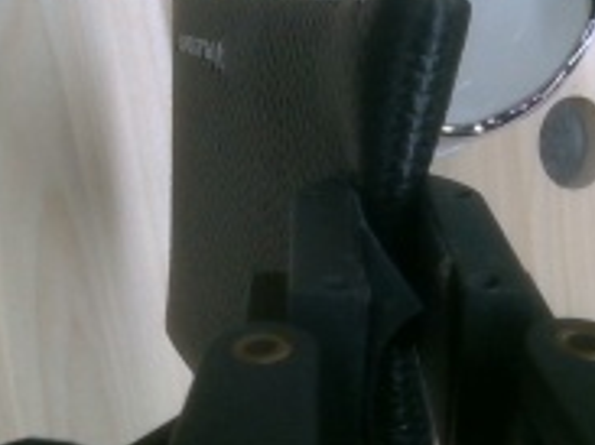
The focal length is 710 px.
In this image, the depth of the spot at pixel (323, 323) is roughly 3.1 in.
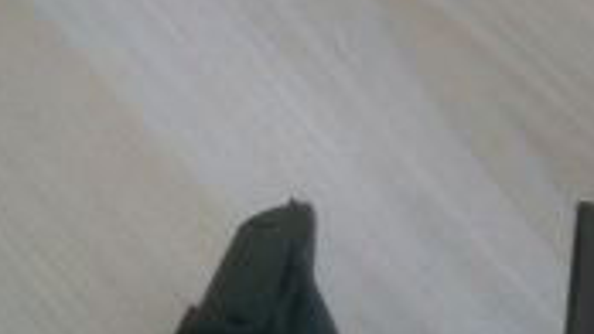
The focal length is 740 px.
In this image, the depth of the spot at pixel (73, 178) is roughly 6.6 in.
